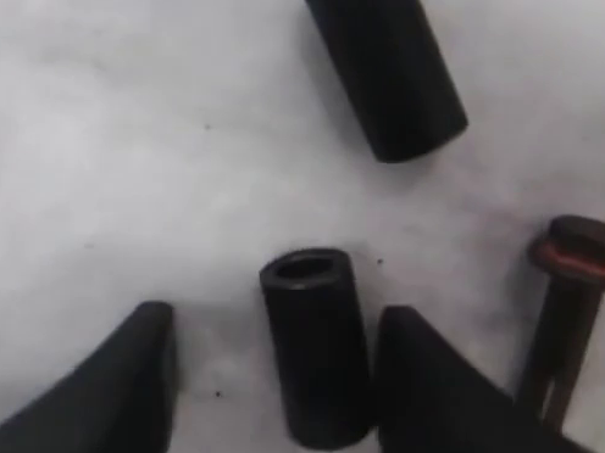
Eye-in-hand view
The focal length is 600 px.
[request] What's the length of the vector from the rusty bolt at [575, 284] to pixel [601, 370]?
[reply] 33 millimeters
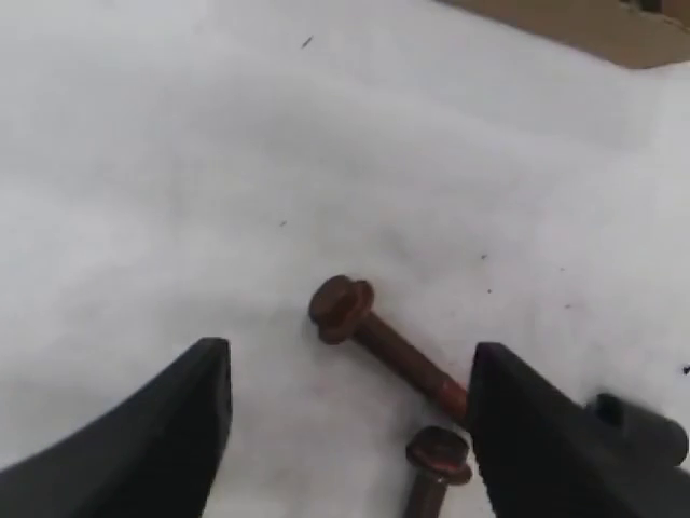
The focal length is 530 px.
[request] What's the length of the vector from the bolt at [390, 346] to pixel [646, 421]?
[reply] 98 millimeters
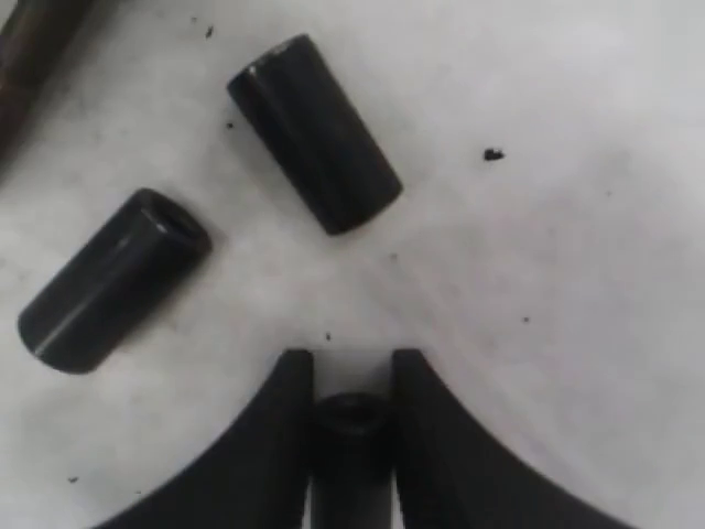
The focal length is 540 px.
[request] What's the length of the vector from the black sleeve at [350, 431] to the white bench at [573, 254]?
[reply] 61 millimeters
